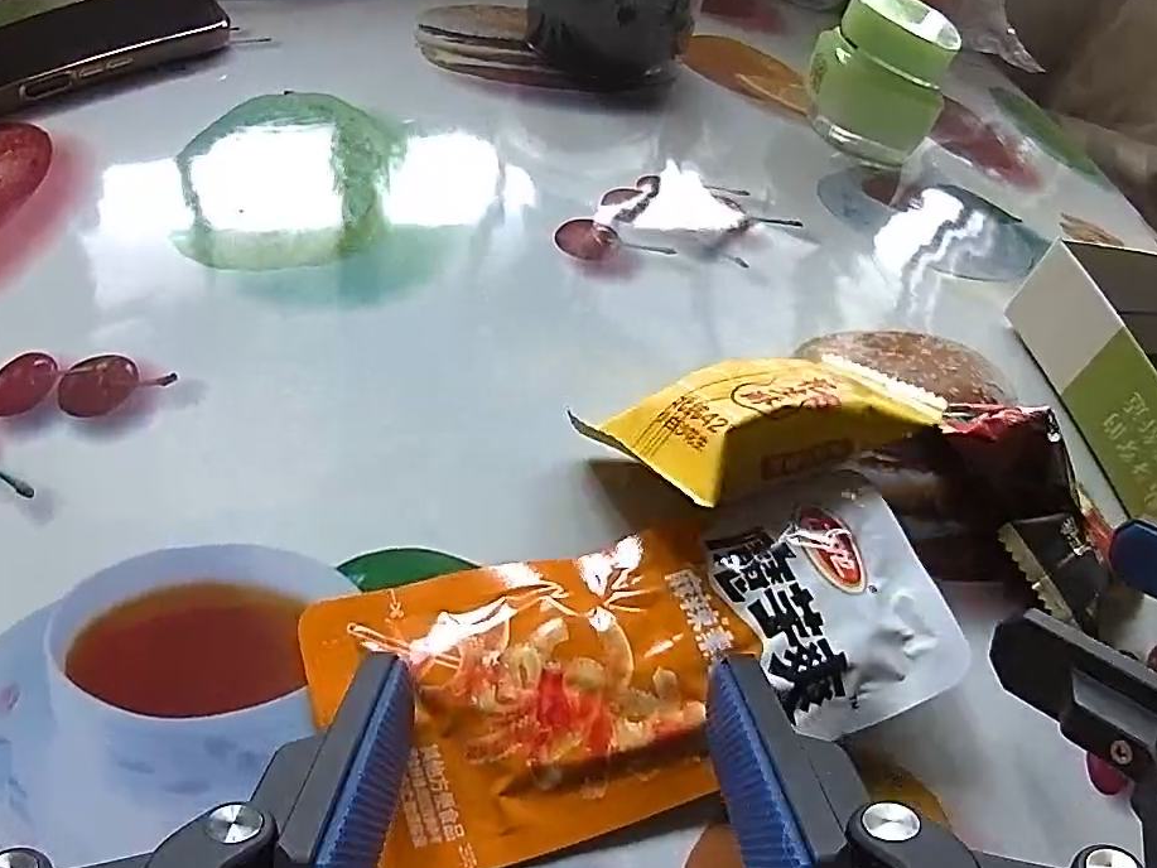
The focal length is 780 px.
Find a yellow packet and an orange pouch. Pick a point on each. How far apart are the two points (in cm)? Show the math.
Yellow packet: pixel (731, 430), depth ≈ 14.0 cm
Orange pouch: pixel (562, 675), depth ≈ 12.9 cm
Gap across the image ≈ 5.2 cm
Depth gap = 14.0 − 12.9 = 1.1 cm
Straight-line distance = √(gap across the image² + depth gap²) = √(5.2² + 1.1²) = 5.3 cm
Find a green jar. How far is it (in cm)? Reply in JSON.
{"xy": [877, 71], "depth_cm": 25.2}
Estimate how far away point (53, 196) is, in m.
0.179
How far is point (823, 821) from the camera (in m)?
0.077
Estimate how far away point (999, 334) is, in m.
0.230
